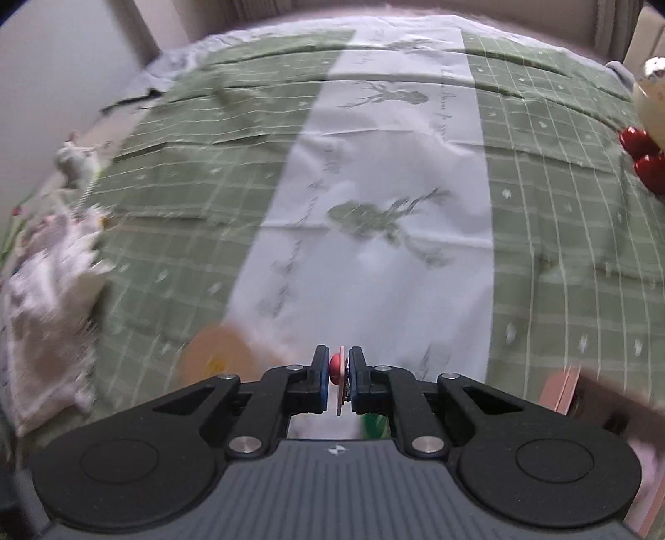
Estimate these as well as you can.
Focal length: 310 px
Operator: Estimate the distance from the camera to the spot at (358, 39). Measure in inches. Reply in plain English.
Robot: By my estimate, the spot at (358, 39) is 24.6 inches from the camera.
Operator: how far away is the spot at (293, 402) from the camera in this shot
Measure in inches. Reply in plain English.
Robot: Along the camera's viewing axis, the spot at (293, 402) is 3.3 inches out.
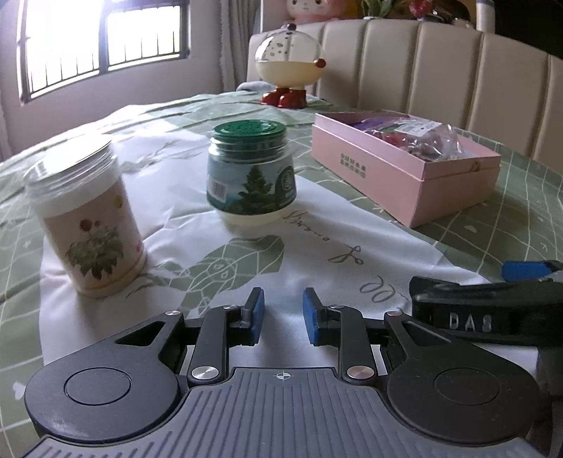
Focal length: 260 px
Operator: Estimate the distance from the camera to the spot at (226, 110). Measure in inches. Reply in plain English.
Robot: By my estimate, the spot at (226, 110) is 26.2 inches from the camera.
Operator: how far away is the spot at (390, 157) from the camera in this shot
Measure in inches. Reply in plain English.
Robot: Along the camera's viewing axis, the spot at (390, 157) is 9.1 inches out.
